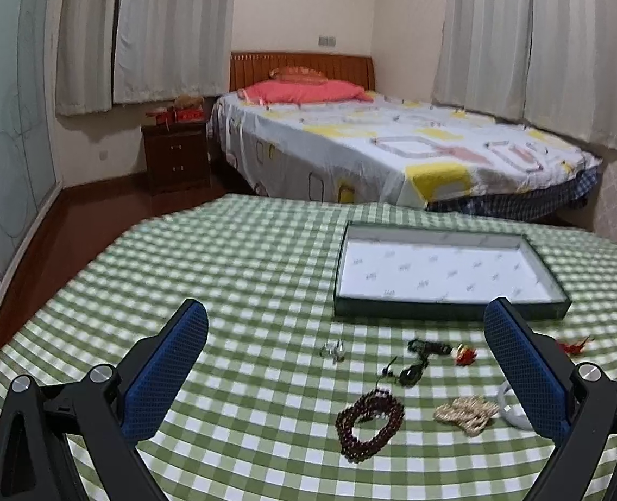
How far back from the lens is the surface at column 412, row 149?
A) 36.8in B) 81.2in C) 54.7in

A

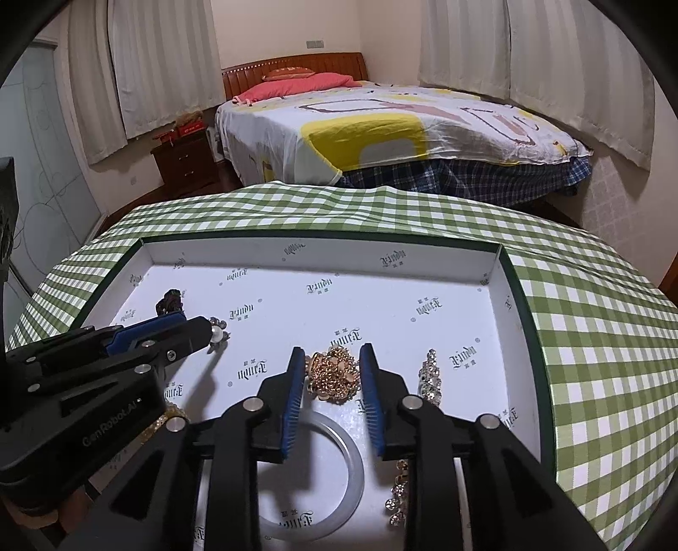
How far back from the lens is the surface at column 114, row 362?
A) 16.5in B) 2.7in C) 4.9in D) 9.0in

B

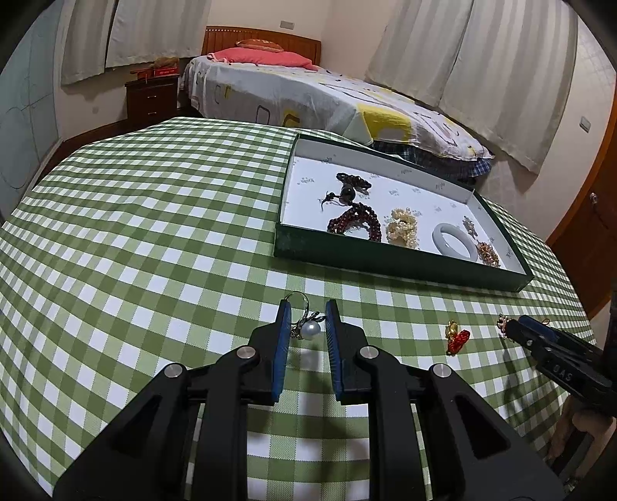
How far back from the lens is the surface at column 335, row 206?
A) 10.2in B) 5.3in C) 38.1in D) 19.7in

A

